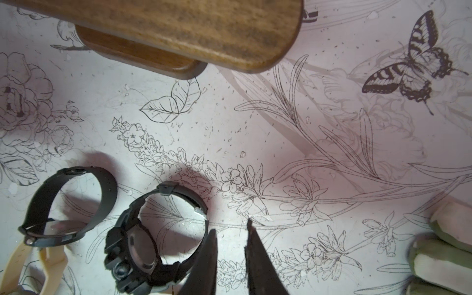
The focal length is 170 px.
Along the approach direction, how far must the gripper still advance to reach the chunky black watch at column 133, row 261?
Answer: 1.3 centimeters
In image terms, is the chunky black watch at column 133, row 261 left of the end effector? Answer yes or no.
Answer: yes
